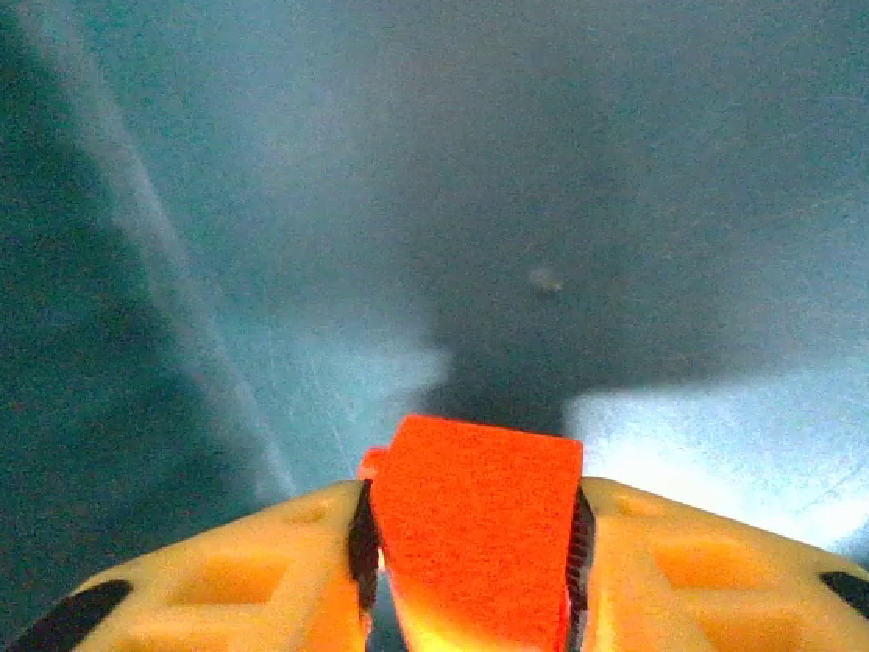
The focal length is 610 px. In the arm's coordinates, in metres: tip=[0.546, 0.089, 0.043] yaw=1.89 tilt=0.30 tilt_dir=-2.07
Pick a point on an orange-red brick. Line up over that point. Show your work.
Orange-red brick: at (473, 489)
Spot straight below the gripper: (471, 509)
Offset right in the image ≈ 0.001 m
Offset up in the image ≈ 0.007 m
Image right, in the arm's axes = (cos(yaw), sin(yaw)) = (cos(1.89), sin(1.89)) = (-0.314, 0.949)
Image up, in the arm's axes = (-sin(yaw), cos(yaw)) = (-0.949, -0.314)
Move = offset right * image right + offset up * image up = 0.001 * (-0.314, 0.949) + 0.007 * (-0.949, -0.314) = (-0.007, -0.001) m
Goal = tip + move = (0.546, 0.089) + (-0.007, -0.001) = (0.539, 0.088) m
Length of the move = sqrt((-0.007)^2 + (-0.001)^2) = 0.007 m
Lined up before the move (within 0.02 m)? 0.007 < 0.02, so yes
